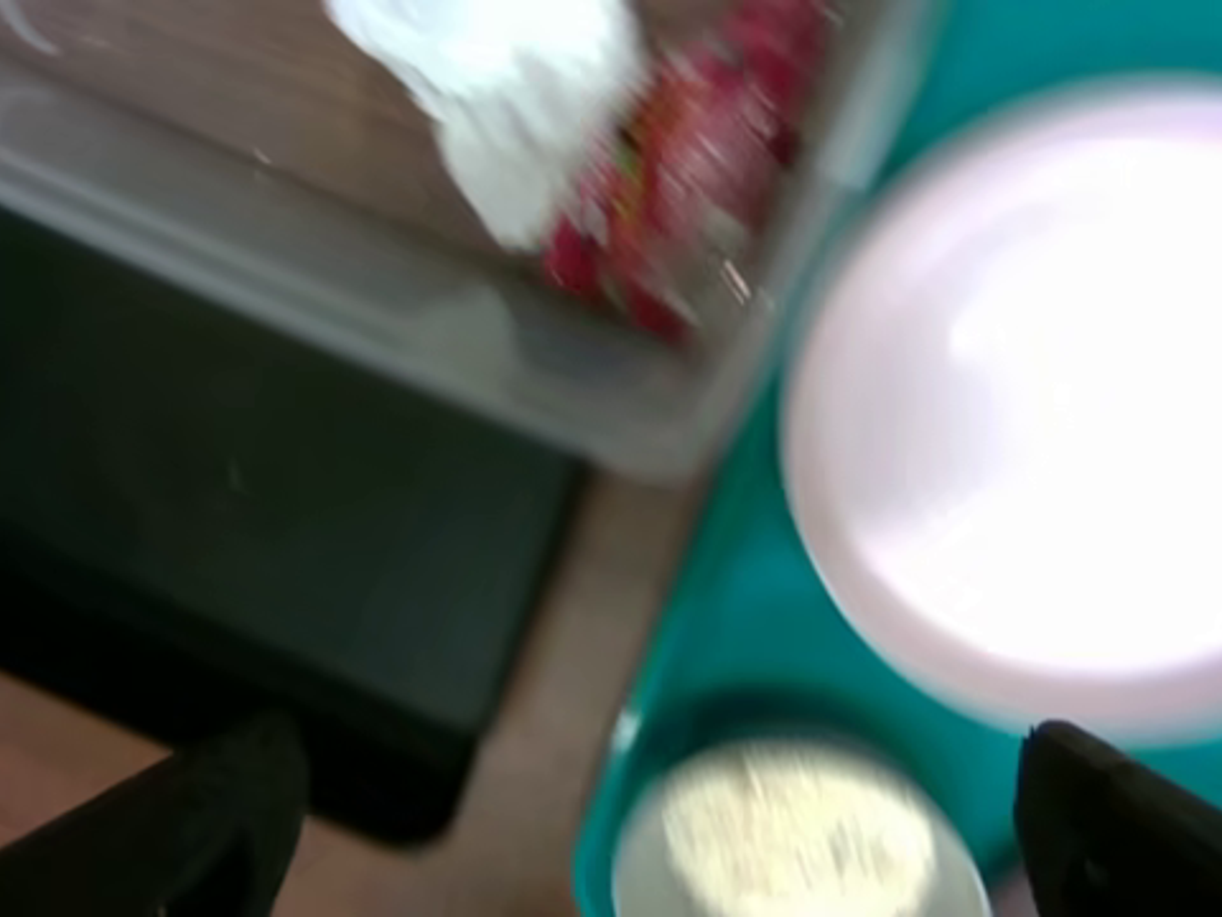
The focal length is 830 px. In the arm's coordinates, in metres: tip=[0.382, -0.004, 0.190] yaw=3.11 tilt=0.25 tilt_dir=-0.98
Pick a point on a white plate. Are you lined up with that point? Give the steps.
White plate: at (1129, 447)
Spot straight below the gripper: (747, 425)
Offset right in the picture ≈ 0.119 m
Offset up in the picture ≈ -0.002 m
Picture right, in the arm's axes = (cos(yaw), sin(yaw)) = (cos(3.11), sin(3.11)) = (-1.000, 0.032)
Picture up, in the arm's axes = (-sin(yaw), cos(yaw)) = (-0.032, -1.000)
Move = offset right × picture right + offset up × picture up = 0.119 × (-1.000, 0.032) + (-0.002) × (-0.032, -1.000) = (-0.119, 0.006) m
Target = tip + move = (0.382, -0.004) + (-0.119, 0.006) = (0.263, 0.002) m
Length of the move = √((-0.119)² + 0.006²) = 0.119 m
Lined up (within 0.02 m)? 0.119 ≥ 0.02, so no
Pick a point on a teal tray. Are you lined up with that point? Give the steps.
Teal tray: at (759, 663)
Spot straight below the gripper: (747, 425)
Offset right in the picture ≈ 0.008 m
Offset up in the picture ≈ -0.090 m
Picture right, in the arm's axes = (cos(yaw), sin(yaw)) = (cos(3.11), sin(3.11)) = (-1.000, 0.032)
Picture up, in the arm's axes = (-sin(yaw), cos(yaw)) = (-0.032, -1.000)
Move = offset right × picture right + offset up × picture up = 0.008 × (-1.000, 0.032) + (-0.090) × (-0.032, -1.000) = (-0.005, 0.090) m
Target = tip + move = (0.382, -0.004) + (-0.005, 0.090) = (0.377, 0.086) m
Length of the move = √((-0.005)² + 0.090²) = 0.090 m
Lined up (within 0.02 m)? 0.090 ≥ 0.02, so no
